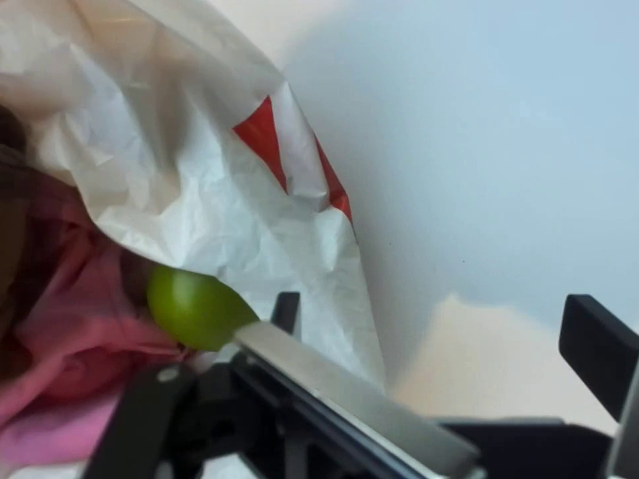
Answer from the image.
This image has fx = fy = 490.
the point at x=10, y=265 vs the point at x=478, y=302 farther:
point at x=478, y=302
the point at x=164, y=136 or the point at x=371, y=395 farther away:
point at x=164, y=136
estimated 3D distance, the point at x=14, y=355 to the point at x=634, y=243 (millimetres):
291
true distance the point at x=371, y=395 to the point at x=164, y=136 (millimetres):
153
sensor-to-point at x=634, y=243 distance (millimetres):
231
